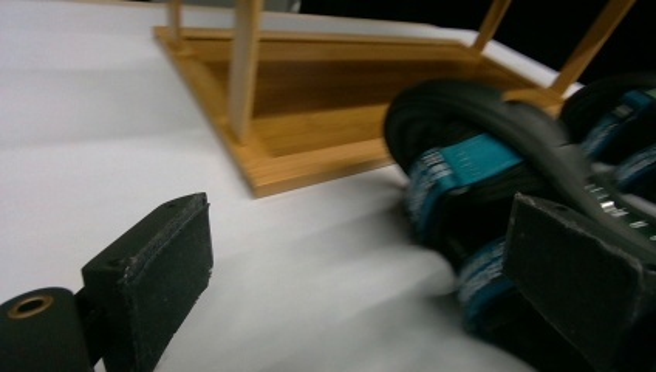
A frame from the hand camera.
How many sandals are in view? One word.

Two

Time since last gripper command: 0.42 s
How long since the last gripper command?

0.42 s

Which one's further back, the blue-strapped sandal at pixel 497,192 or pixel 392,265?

pixel 392,265

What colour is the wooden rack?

The wooden rack is light brown.

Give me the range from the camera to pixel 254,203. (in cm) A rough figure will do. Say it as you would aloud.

eighteen centimetres

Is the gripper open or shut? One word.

Open

